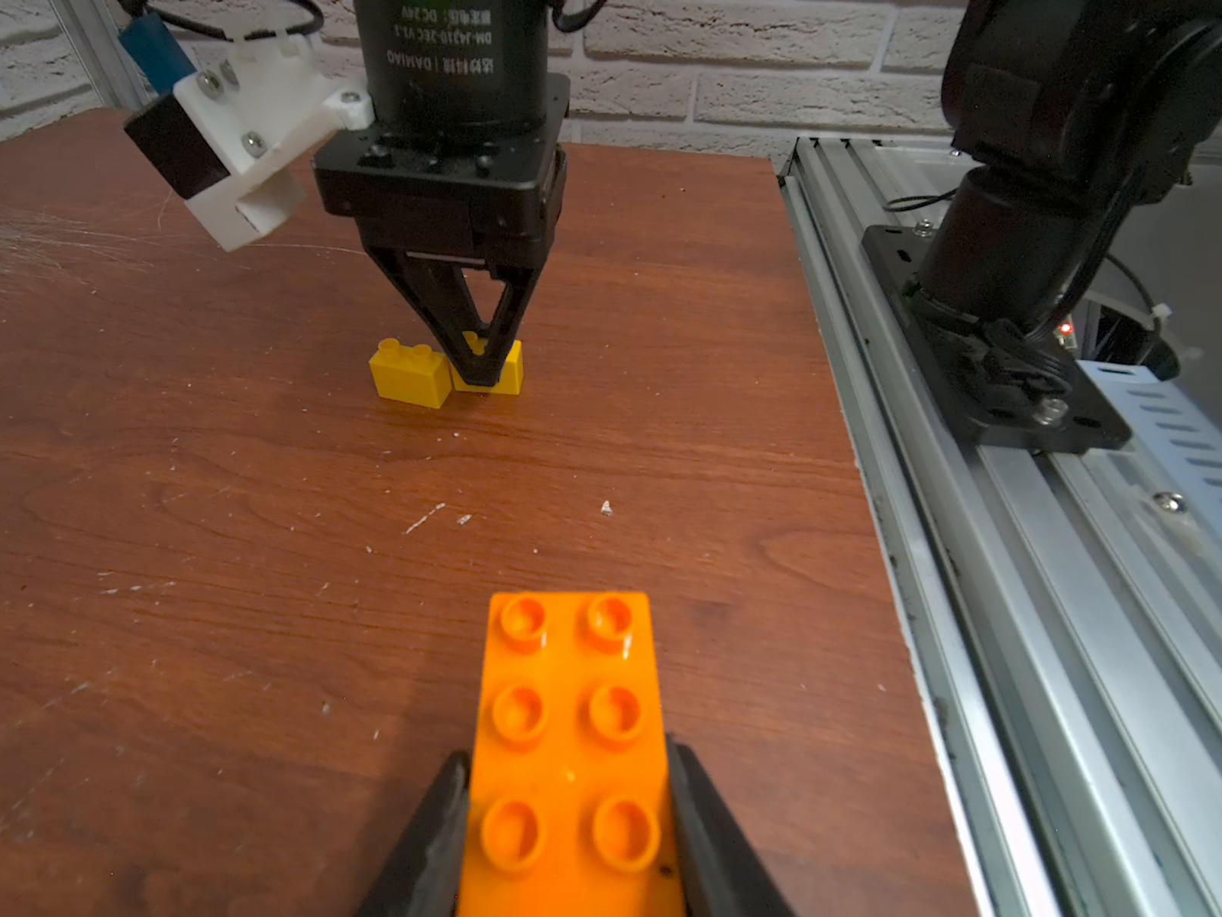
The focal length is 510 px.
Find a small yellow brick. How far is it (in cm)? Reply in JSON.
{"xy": [408, 371], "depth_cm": 22.6}
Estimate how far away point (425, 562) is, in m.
0.183
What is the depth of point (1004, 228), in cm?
23.9
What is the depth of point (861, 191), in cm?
41.1
